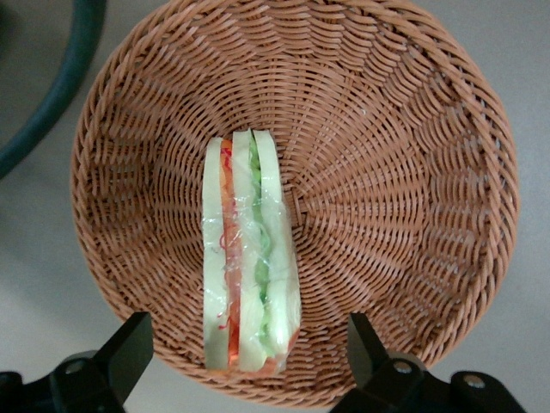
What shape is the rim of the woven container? Its rim is round.
Depth estimate for the round reddish-brown woven wicker basket @ (412, 172), please. (in inches) 9.2 inches.
Estimate depth: the spot at (170, 14). (in inches) 7.7 inches.
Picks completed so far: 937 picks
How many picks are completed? So far, 937 picks have been completed.
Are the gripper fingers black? Yes, they are black.
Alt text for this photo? A wrapped sandwich lies in a round wicker basket, with black gripper fingers at the bottom edge.
what depth is the spot at (310, 344) at
(in inches) 10.8 inches.
